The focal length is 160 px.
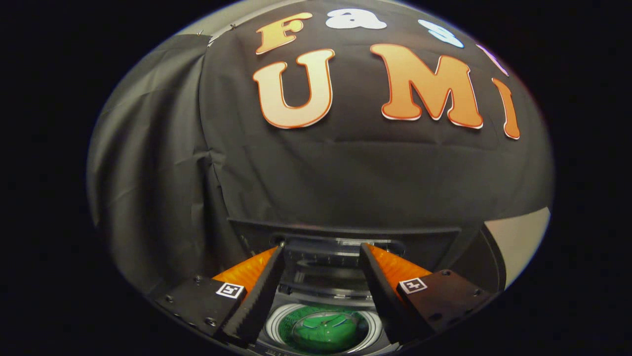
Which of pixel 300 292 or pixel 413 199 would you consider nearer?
pixel 300 292

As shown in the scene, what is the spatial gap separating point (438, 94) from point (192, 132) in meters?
0.898

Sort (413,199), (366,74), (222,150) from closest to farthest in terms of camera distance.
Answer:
(366,74), (413,199), (222,150)

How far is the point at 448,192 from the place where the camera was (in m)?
0.419

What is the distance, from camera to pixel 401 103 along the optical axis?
364 mm

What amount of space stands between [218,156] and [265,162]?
22.0 cm

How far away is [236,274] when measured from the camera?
0.080m

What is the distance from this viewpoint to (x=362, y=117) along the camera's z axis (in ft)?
1.398

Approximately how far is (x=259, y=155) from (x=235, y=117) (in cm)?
22.3

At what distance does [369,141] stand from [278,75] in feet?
1.350

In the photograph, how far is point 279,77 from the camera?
42.3 cm

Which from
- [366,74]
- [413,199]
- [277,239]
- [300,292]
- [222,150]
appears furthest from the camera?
[222,150]

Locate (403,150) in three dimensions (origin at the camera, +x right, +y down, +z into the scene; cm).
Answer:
(25.3, -10.7, 42.9)

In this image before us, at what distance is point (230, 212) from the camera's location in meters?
0.648

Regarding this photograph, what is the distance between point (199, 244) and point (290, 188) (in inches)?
20.18

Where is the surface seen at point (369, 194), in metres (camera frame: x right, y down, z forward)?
(0.166, 0.052, 0.527)

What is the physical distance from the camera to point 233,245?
0.651 m

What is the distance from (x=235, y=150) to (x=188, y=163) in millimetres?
224

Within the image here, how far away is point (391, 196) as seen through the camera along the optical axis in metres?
0.501

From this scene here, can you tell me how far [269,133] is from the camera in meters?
0.550

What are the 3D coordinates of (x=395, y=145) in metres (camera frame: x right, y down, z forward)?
(0.227, -0.123, 0.431)

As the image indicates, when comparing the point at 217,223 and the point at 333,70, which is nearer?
the point at 333,70

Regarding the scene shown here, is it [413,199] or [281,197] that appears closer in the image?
[413,199]
